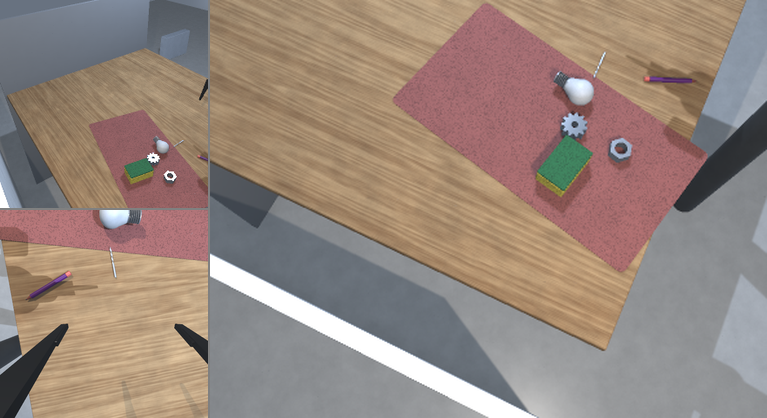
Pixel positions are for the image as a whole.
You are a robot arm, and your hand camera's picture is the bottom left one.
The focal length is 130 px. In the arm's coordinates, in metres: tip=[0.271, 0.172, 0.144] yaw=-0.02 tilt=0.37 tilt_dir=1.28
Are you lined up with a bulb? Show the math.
Bulb: pixel (118, 214)
Going straight down, the gripper lands at: (107, 313)
Offset right in the image ≈ 0.018 m
Offset up in the image ≈ 0.185 m
Image right, in the arm's axes = (cos(yaw), sin(yaw)) = (cos(-0.02), sin(-0.02)) = (1.000, -0.020)
Image up, in the arm's axes = (-sin(yaw), cos(yaw)) = (0.020, 1.000)
Move = offset right * image right + offset up * image up = 0.018 * (1.000, -0.020) + 0.185 * (0.020, 1.000) = (0.022, 0.185) m
Target = tip + move = (0.271, 0.172) + (0.022, 0.185) = (0.293, 0.357) m
Length of the move = sqrt(0.022^2 + 0.185^2) = 0.186 m
Lined up (within 0.02 m)? 0.186 >= 0.02, so no
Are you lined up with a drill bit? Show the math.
Drill bit: pixel (112, 263)
Going straight down, the gripper lands at: (107, 313)
Offset right in the image ≈ 0.013 m
Offset up in the image ≈ 0.109 m
Image right, in the arm's axes = (cos(yaw), sin(yaw)) = (cos(-0.02), sin(-0.02)) = (1.000, -0.020)
Image up, in the arm's axes = (-sin(yaw), cos(yaw)) = (0.020, 1.000)
Move = offset right * image right + offset up * image up = 0.013 * (1.000, -0.020) + 0.109 * (0.020, 1.000) = (0.015, 0.109) m
Target = tip + move = (0.271, 0.172) + (0.015, 0.109) = (0.286, 0.281) m
Length of the move = sqrt(0.015^2 + 0.109^2) = 0.110 m
Lined up (within 0.02 m)? 0.110 >= 0.02, so no
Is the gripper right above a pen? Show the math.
Pen: pixel (49, 285)
Going straight down, the gripper lands at: (107, 313)
Offset right in the image ≈ -0.119 m
Offset up in the image ≈ 0.060 m
Image right, in the arm's axes = (cos(yaw), sin(yaw)) = (cos(-0.02), sin(-0.02)) = (1.000, -0.020)
Image up, in the arm's axes = (-sin(yaw), cos(yaw)) = (0.020, 1.000)
Move = offset right * image right + offset up * image up = -0.119 * (1.000, -0.020) + 0.060 * (0.020, 1.000) = (-0.118, 0.062) m
Target = tip + move = (0.271, 0.172) + (-0.118, 0.062) = (0.153, 0.234) m
Length of the move = sqrt((-0.118)^2 + 0.062^2) = 0.133 m
Lined up (within 0.02 m)? 0.133 >= 0.02, so no
